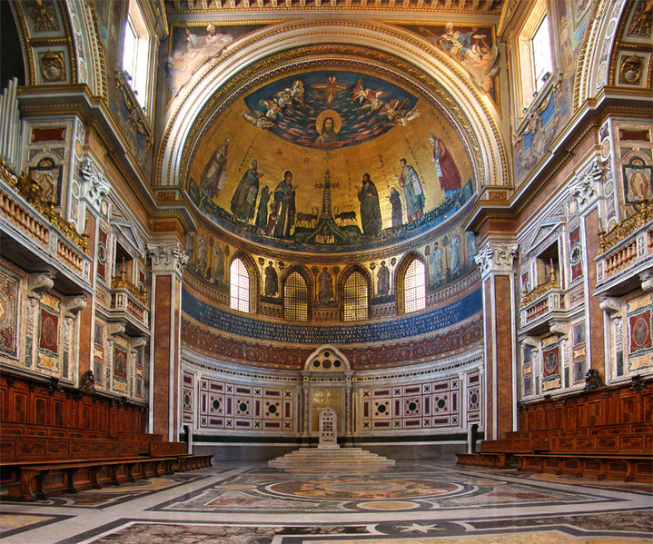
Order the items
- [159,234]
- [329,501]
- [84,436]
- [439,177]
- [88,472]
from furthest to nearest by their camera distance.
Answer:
[439,177] > [159,234] > [84,436] > [88,472] > [329,501]

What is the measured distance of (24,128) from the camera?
18188 mm

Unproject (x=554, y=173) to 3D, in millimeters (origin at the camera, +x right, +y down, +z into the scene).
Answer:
(8056, -3498, 22672)

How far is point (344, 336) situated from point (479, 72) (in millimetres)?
15532

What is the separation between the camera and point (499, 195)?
88.5 ft

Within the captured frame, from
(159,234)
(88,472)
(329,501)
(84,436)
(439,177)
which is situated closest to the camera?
(329,501)

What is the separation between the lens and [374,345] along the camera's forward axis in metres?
34.6

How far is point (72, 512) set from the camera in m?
9.07

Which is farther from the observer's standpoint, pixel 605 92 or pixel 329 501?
pixel 605 92

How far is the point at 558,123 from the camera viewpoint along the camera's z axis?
2256 centimetres

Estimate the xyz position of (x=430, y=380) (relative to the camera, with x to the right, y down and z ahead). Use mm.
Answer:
(5096, 5320, 31578)

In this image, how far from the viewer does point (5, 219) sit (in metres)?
13.3

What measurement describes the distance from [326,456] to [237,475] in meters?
8.30

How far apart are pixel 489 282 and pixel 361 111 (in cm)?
1215

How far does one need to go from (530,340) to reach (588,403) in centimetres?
564

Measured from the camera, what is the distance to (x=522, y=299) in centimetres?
2525

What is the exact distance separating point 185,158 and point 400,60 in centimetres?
1067

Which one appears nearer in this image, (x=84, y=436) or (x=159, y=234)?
(x=84, y=436)

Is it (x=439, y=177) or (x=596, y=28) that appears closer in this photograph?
(x=596, y=28)

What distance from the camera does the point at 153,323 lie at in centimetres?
2562

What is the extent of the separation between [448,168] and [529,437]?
1468 centimetres

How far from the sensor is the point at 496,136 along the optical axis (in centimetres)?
2772

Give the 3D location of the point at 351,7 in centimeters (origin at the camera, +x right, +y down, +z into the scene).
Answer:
(110, -1186, 2880)
